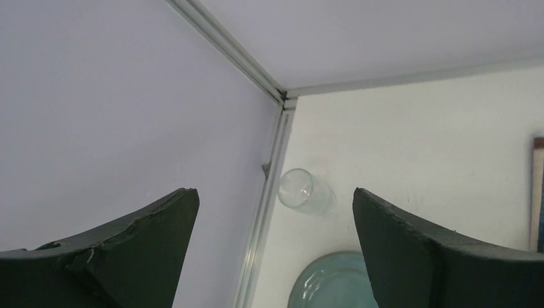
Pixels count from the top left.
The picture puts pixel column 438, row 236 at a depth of 8 cm.
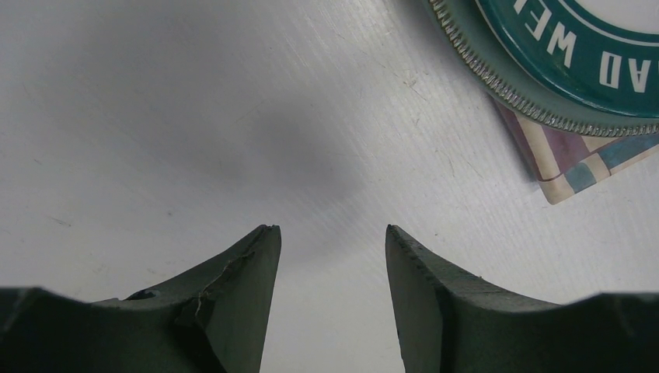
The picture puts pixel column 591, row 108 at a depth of 12 cm.
